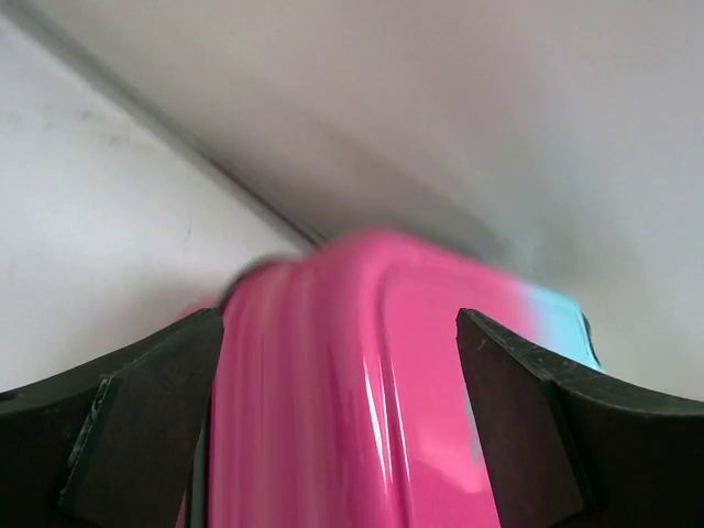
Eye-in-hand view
Operator: What's the z-distance of the point at 634,255 from the camera? Reply in plain English.
Robot: Seen from the camera, the point at 634,255 lies at a depth of 45.1 centimetres.
Operator: Find the pink shell and give the pixel. Answer skip if you can't see it.
Robot: 363,408
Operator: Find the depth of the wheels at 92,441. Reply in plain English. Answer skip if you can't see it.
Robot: skip
